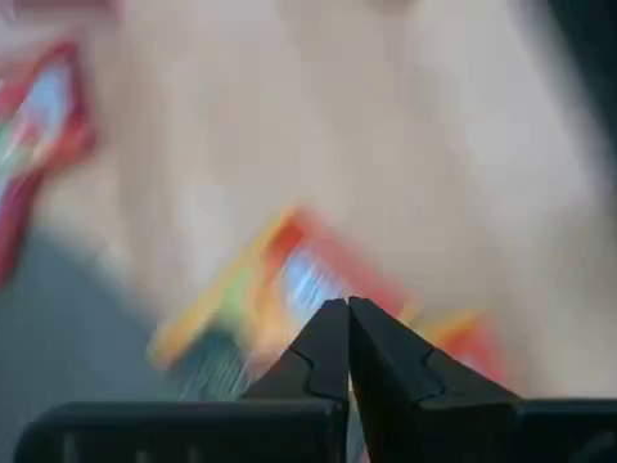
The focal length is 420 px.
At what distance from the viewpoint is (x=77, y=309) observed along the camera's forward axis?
0.573 feet

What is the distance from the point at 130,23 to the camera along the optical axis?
0.671ft

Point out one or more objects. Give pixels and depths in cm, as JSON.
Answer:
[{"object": "orange sachet", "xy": [274, 302], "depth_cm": 16.3}]

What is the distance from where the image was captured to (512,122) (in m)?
0.163

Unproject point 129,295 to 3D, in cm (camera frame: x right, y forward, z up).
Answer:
(-7.5, 17.3, -2.7)

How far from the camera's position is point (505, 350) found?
146 mm

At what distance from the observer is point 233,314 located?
0.538 feet

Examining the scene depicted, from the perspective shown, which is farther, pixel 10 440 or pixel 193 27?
pixel 193 27

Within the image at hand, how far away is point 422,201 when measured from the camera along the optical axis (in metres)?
0.162

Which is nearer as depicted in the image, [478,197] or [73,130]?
[478,197]

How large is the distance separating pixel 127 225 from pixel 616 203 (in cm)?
19.3

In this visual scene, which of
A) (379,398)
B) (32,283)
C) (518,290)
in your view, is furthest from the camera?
(32,283)

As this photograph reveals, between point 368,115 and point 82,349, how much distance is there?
0.153m

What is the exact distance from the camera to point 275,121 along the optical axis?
7.09 inches

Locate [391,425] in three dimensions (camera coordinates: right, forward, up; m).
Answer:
(0.014, 0.070, -0.033)

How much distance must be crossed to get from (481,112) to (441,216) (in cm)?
4.6

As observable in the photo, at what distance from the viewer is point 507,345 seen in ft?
0.480

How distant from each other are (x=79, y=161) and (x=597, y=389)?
0.227 m
